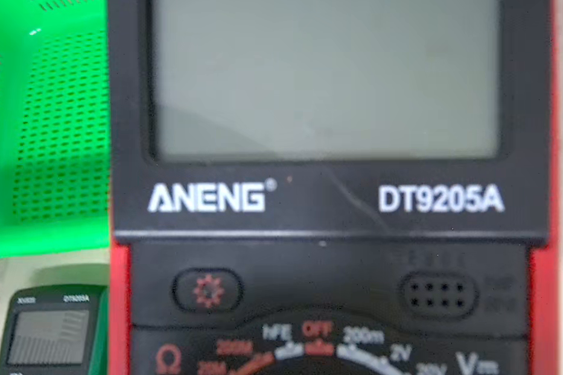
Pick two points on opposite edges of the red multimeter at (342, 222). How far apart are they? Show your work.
True size ≈ 7.0 cm
Opposite edges: (112, 221), (557, 223)
Size in the image = sqrt((557 - 112)^2 + (223 - 221)^2) = 445 px
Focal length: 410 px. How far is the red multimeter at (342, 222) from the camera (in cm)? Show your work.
Distance from the camera = focal length * true size / size in the image = 410 * 7.0 / 445 = 6.4 cm
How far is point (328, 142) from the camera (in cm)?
6.5
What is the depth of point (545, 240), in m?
0.062
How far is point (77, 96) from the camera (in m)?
0.371
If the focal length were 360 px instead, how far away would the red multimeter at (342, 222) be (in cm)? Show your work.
Distance from the camera = focal length * true size / size in the image = 360 * 7.0 / 445 = 5.7 cm
